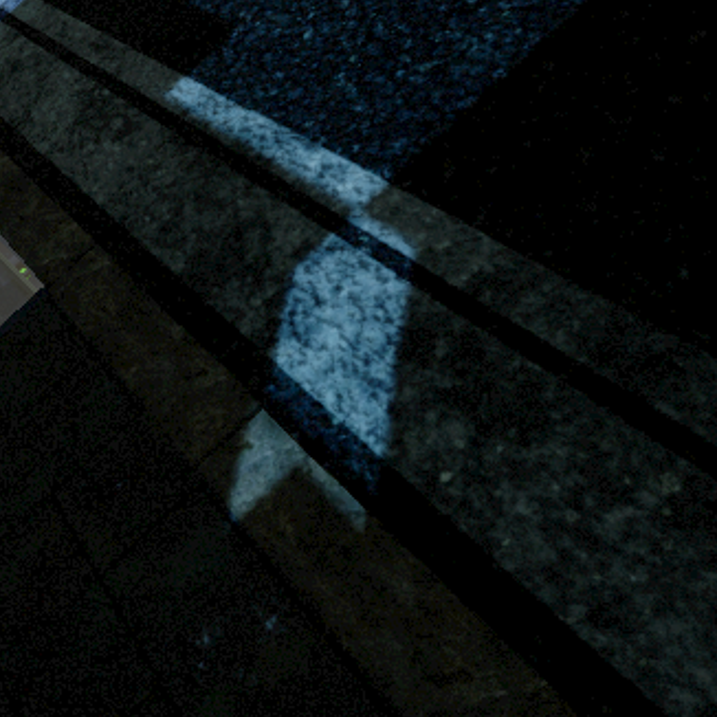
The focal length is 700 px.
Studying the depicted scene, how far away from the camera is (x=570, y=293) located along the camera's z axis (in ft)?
6.75

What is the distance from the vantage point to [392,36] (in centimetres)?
303

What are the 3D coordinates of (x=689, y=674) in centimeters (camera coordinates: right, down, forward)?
(67, 65, 144)

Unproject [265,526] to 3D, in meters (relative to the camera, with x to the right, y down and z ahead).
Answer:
(-0.26, 0.47, 1.87)

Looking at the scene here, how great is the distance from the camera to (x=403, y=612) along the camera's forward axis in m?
1.63

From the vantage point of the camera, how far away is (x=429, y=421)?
1958mm

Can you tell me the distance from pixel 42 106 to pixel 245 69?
49.7 inches

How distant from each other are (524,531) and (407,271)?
0.92 metres

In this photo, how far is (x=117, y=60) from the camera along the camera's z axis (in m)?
3.74

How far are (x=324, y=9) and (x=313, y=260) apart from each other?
4.71 ft

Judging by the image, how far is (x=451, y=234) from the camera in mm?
2319

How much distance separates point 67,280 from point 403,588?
1.93 metres

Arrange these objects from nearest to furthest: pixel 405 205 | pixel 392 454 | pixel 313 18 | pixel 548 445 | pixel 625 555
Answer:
pixel 625 555 < pixel 548 445 < pixel 392 454 < pixel 405 205 < pixel 313 18

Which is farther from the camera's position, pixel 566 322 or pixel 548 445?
pixel 566 322

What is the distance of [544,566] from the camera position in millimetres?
1656

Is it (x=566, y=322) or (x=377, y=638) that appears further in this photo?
(x=566, y=322)

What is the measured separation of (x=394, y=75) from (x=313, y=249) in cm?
83

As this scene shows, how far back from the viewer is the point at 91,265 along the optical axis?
2.81 metres

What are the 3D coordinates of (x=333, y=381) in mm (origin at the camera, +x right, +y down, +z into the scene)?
(-83, 80, 2157)

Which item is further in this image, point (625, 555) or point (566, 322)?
point (566, 322)

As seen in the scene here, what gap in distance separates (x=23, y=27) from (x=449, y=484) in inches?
163

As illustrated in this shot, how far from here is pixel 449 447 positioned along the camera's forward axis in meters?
1.90

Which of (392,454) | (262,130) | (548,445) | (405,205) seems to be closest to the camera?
(548,445)
